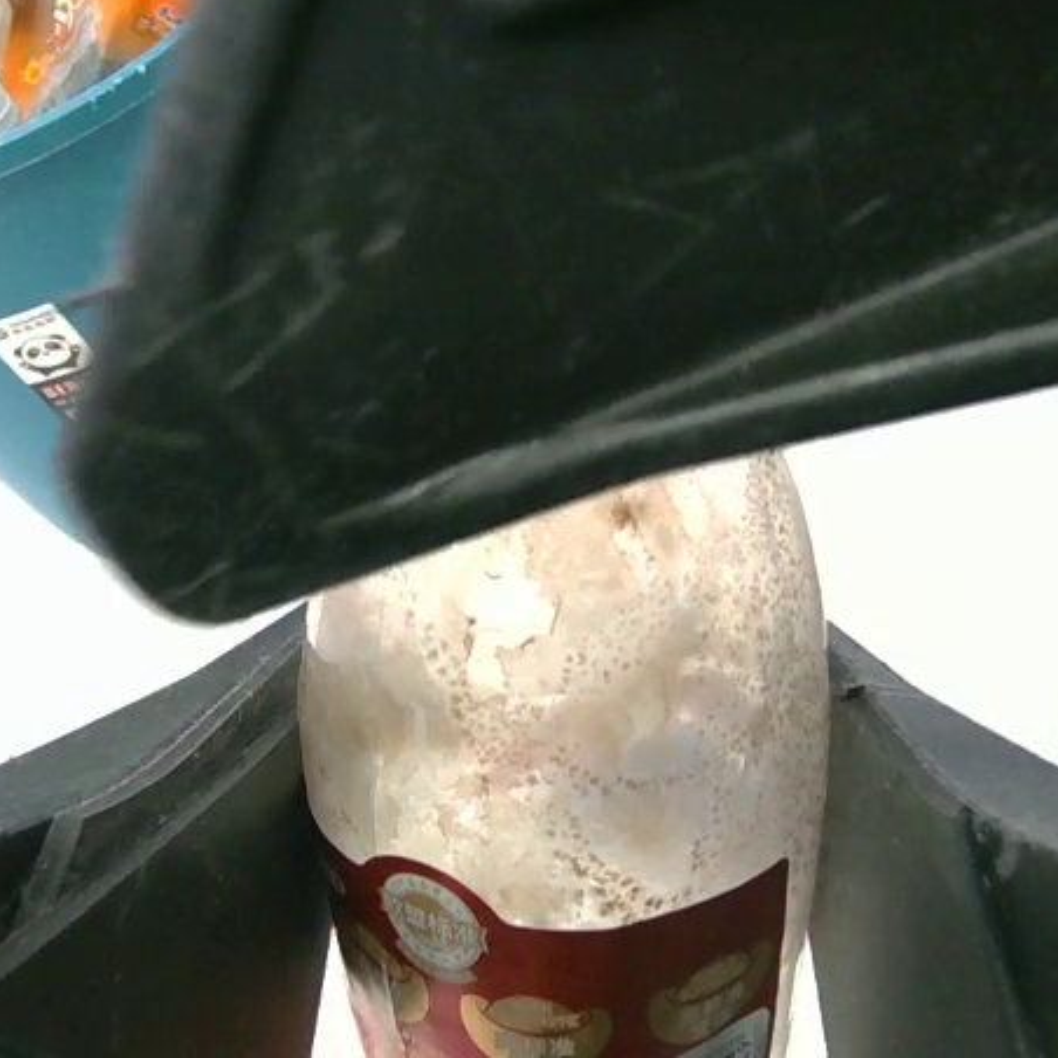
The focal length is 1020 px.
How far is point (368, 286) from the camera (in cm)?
4.9
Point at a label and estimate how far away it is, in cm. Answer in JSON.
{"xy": [473, 986], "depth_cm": 10.5}
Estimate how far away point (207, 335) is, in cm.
4.8
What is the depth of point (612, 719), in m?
0.095
